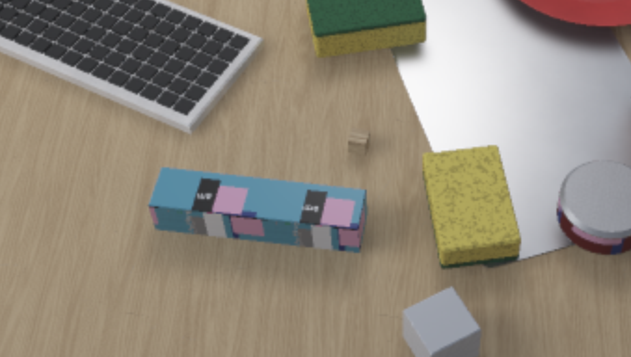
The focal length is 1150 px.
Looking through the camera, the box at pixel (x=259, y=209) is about forty inches away.
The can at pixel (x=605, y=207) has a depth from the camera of thirty-nine inches.
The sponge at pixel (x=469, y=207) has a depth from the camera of thirty-nine inches.
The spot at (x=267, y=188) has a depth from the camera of forty inches.
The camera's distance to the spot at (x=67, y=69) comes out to forty-five inches.
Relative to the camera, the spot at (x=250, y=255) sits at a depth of forty inches.
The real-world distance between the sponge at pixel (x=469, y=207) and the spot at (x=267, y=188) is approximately seven inches.
